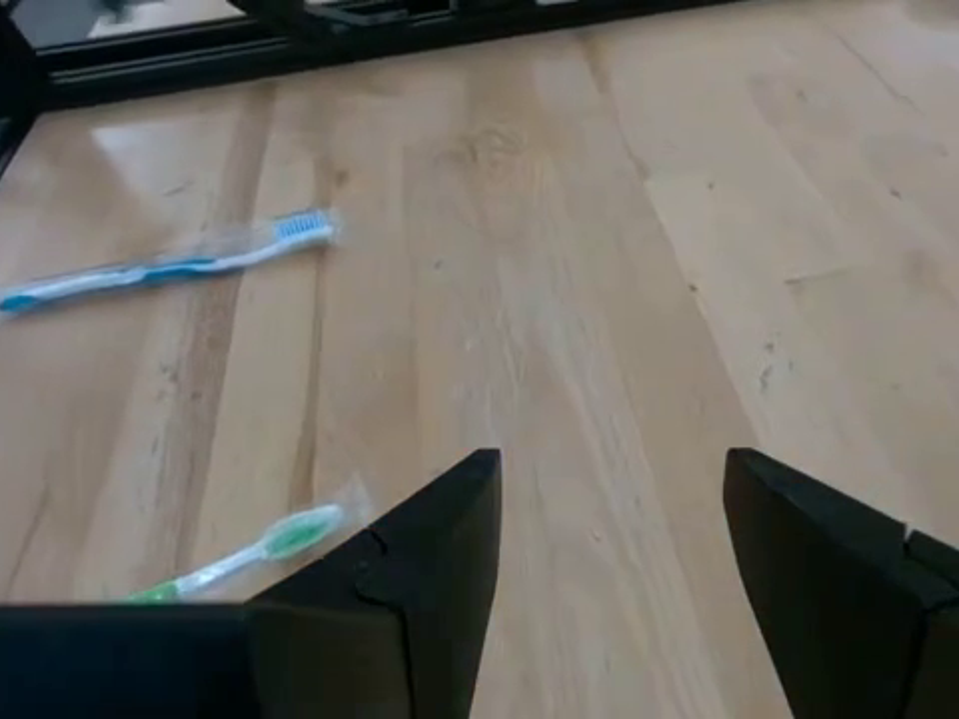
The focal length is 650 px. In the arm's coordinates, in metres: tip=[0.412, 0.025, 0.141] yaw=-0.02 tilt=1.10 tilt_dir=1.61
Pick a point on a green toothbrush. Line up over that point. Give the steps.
Green toothbrush: at (238, 560)
Going straight down, the gripper lands at: (628, 700)
Offset right in the image ≈ -0.145 m
Offset up in the image ≈ 0.049 m
Image right, in the arm's axes = (cos(yaw), sin(yaw)) = (cos(-0.02), sin(-0.02)) = (1.000, -0.020)
Image up, in the arm's axes = (-sin(yaw), cos(yaw)) = (0.020, 1.000)
Move = offset right × image right + offset up × image up = -0.145 × (1.000, -0.020) + 0.049 × (0.020, 1.000) = (-0.144, 0.052) m
Goal = tip + move = (0.412, 0.025) + (-0.144, 0.052) = (0.268, 0.077) m
Distance to move = √((-0.144)² + 0.052²) = 0.153 m
Lined up before moving (within 0.02 m)? 0.153 ≥ 0.02, so no
